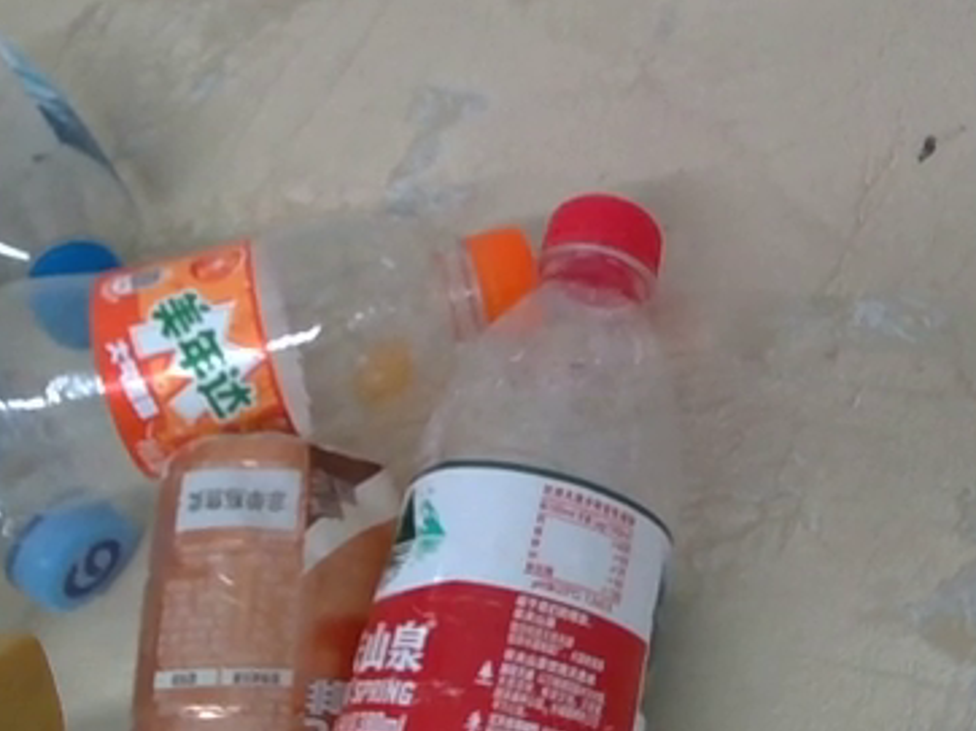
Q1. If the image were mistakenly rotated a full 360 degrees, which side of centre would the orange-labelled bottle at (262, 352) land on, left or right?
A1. left

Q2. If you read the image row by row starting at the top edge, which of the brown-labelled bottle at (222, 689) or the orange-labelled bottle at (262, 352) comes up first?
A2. the orange-labelled bottle

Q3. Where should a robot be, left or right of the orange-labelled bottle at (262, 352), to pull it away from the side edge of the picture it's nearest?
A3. right

